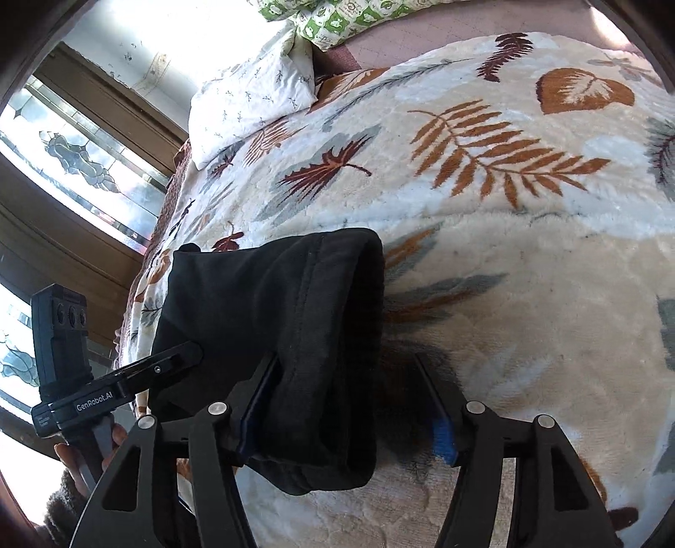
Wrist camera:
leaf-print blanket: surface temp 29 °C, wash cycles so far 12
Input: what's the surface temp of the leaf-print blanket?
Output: 29 °C
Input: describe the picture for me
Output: A folded black garment sits by a black gripper on a bed with a leaf-print blanket, with pillows at the top and patterned glass panes on the left.
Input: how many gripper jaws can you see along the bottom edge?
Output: There are two gripper jaws.
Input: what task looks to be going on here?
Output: It looks like someone is folding or moving a piece of clothing on a bed with a hand-held gripper.
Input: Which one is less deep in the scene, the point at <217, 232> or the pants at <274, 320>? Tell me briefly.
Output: Closer: the pants at <274, 320>
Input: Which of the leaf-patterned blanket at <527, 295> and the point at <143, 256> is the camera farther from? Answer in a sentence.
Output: I think the point at <143, 256>.
